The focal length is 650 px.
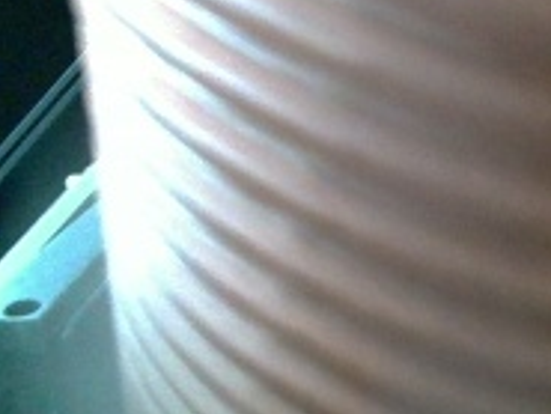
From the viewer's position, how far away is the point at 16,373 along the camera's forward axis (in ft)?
0.232

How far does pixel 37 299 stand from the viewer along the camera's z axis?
0.232 feet

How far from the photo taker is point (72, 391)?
0.237ft

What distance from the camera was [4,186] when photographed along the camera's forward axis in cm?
123.5

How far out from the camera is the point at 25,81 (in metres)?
1.248

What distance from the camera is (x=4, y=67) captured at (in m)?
1.232

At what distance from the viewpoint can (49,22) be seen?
123.6 centimetres

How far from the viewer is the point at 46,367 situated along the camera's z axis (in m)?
0.069

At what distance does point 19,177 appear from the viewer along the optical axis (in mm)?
1241
